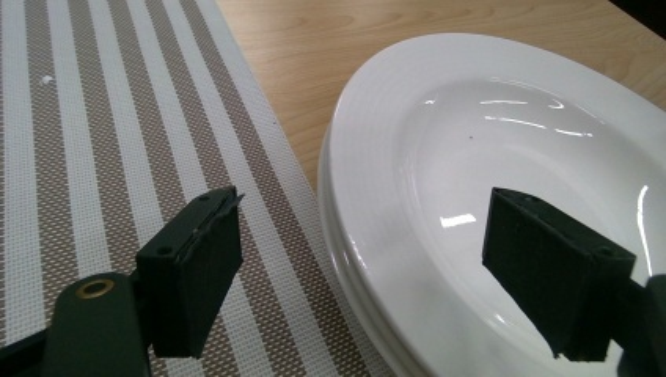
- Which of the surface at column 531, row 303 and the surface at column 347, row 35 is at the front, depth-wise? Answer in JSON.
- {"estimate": "surface at column 531, row 303"}
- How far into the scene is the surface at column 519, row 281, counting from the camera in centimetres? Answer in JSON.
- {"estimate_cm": 8}
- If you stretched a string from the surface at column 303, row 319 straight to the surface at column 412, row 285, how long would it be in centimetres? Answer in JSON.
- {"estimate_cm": 5}
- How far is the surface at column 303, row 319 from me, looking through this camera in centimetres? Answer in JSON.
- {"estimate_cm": 14}
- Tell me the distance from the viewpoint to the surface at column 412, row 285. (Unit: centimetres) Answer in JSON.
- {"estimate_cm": 11}
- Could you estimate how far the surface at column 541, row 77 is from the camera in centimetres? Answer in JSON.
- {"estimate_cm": 20}
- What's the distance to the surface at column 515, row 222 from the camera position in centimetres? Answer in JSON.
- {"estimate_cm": 8}
